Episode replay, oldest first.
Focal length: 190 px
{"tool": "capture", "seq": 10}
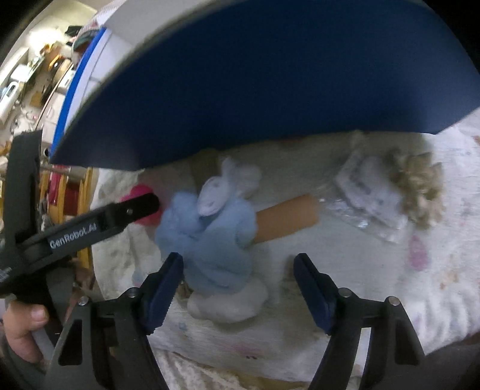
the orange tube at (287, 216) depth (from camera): 0.128 m.
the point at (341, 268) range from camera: 0.106 m.
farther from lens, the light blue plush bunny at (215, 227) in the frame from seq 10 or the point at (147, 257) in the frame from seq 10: The point at (147, 257) in the frame from seq 10.
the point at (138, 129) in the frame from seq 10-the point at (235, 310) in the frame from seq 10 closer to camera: The point at (138, 129) in the frame from seq 10.
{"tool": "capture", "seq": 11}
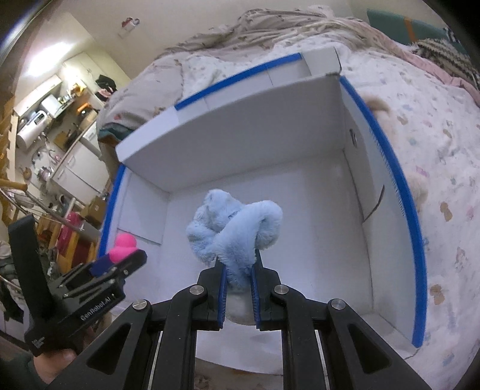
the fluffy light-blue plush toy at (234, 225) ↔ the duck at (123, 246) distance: 0.160 m.
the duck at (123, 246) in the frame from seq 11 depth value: 0.189 m.
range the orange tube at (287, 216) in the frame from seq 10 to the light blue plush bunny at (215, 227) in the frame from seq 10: 0.051 m.
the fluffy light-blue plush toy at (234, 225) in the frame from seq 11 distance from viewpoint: 0.115 m.
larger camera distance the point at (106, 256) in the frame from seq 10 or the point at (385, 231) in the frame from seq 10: The point at (106, 256) in the frame from seq 10.
